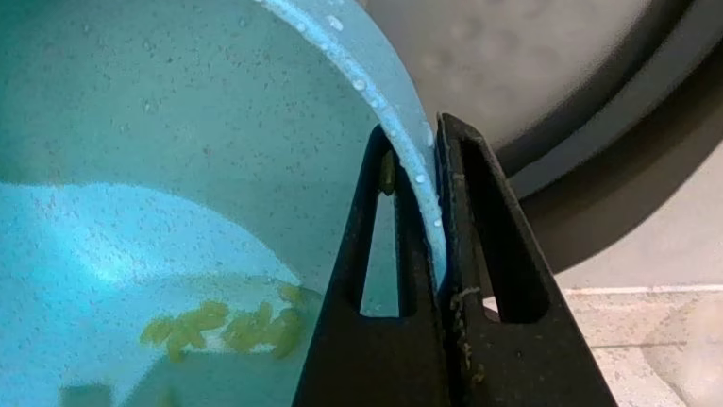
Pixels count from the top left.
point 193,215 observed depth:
18.6 centimeters
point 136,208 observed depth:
18.3 centimeters
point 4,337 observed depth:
16.1 centimeters
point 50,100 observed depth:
16.2 centimeters
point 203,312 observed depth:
18.2 centimeters
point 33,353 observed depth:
16.4 centimeters
